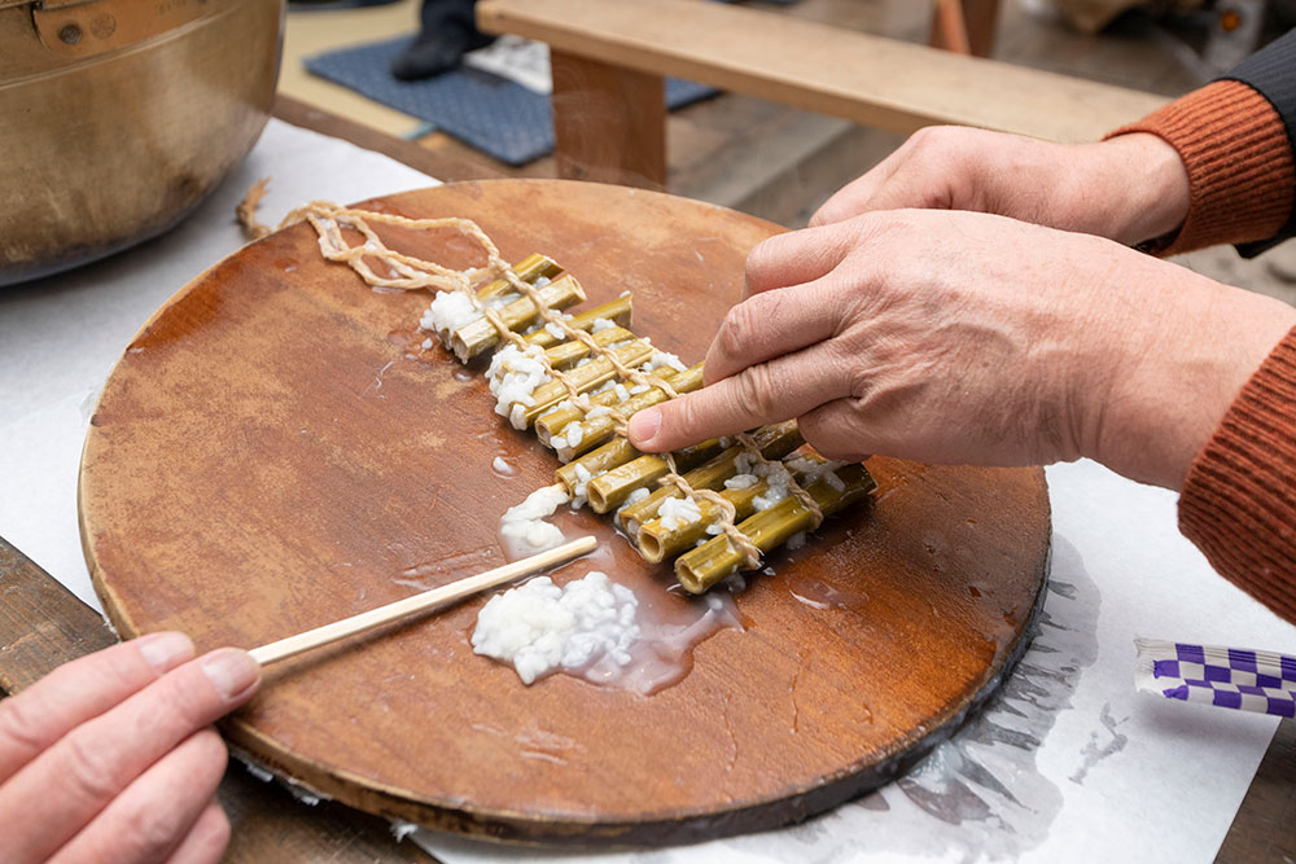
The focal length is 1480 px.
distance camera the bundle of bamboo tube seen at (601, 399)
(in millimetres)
It's about 667 mm away.
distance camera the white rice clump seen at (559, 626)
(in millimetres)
It's about 570 mm away.
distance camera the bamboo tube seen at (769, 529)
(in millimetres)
It's about 604 mm away.
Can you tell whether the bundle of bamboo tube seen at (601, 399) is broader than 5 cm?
Yep
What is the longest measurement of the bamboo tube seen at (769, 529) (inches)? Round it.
It's about 3 in long.
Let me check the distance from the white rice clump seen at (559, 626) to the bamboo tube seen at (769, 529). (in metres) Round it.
Approximately 0.10 m.
